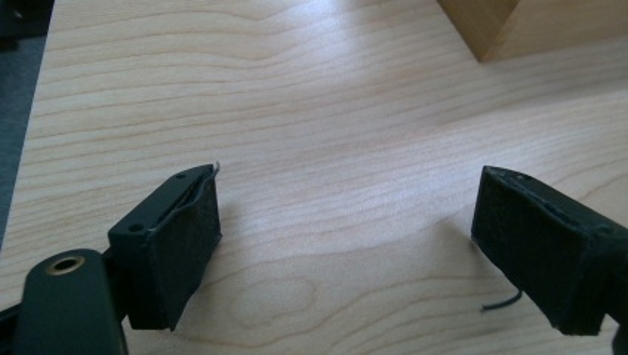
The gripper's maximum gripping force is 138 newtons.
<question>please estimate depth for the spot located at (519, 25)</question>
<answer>Maybe 0.12 m.</answer>
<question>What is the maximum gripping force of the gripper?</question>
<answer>The gripper's maximum gripping force is 138 newtons.</answer>
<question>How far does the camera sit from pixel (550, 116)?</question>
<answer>The depth is 0.12 m.</answer>
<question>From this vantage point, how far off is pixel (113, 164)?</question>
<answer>About 0.11 m from the camera.</answer>
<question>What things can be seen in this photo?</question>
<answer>Two black gripper fingers, a pale wood-grain tabletop, part of a brown box-like object at the top right, and a dark area at the top left.</answer>
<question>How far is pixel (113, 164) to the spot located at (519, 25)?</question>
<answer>Looks like 0.16 m.</answer>
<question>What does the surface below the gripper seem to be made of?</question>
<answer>It seems to be made of light wood or a wood-look laminate.</answer>
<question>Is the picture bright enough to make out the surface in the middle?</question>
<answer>Yes, it's well lit.</answer>
